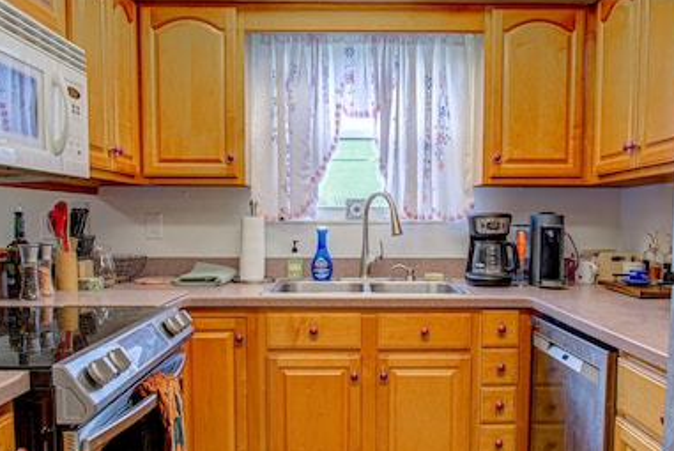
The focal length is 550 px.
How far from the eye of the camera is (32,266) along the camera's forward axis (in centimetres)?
196

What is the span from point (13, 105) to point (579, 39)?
7.22 feet

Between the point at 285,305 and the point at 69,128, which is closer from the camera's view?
the point at 69,128

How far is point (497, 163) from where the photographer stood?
8.16 ft

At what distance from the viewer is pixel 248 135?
2.76 meters

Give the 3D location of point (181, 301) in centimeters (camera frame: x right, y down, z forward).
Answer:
(-57, 28, 204)

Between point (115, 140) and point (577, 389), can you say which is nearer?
point (577, 389)

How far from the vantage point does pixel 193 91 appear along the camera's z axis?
2.52m

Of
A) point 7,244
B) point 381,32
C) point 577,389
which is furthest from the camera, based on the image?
point 381,32

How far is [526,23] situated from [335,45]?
2.91ft

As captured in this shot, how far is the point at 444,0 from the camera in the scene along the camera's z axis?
2485 mm

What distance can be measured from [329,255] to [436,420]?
3.08 ft

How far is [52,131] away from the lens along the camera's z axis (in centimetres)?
164

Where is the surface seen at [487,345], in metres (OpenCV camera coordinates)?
(0.59, 0.47, 2.11)

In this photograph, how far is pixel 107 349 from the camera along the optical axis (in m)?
1.25

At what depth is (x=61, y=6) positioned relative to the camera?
6.40 ft

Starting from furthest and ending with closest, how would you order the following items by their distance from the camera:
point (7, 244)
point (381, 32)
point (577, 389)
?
point (381, 32)
point (7, 244)
point (577, 389)

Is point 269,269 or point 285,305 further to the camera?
point 269,269

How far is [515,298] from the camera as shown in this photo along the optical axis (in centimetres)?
210

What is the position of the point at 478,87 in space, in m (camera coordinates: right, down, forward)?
(0.69, -0.66, 2.70)

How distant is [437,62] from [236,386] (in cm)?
177

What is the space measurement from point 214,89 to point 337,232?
34.1 inches

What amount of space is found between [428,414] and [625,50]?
1602 millimetres
